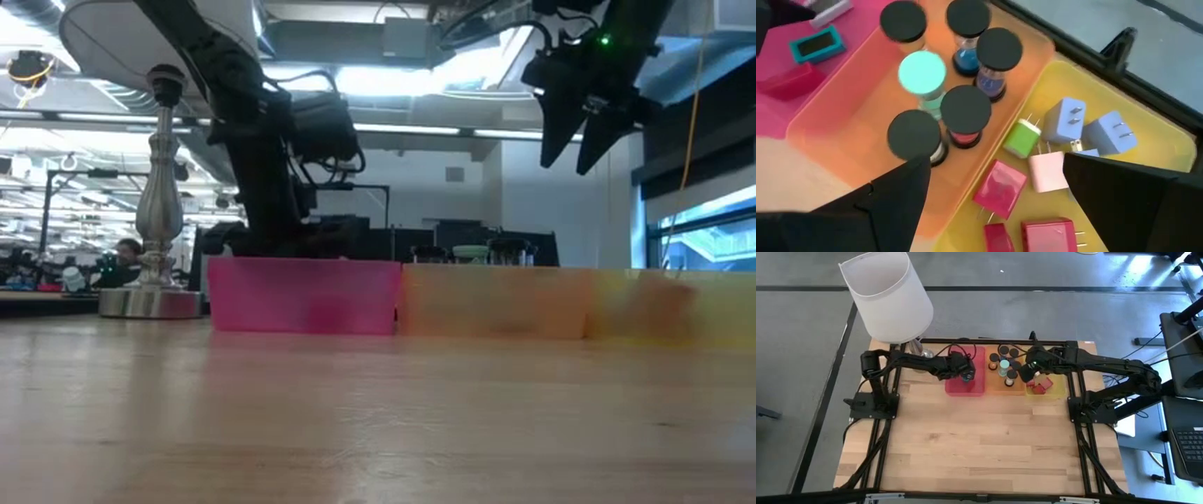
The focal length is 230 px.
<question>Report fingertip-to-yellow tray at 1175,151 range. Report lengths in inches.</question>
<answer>10.7</answer>
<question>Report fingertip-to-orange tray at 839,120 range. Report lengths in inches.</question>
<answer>10.0</answer>
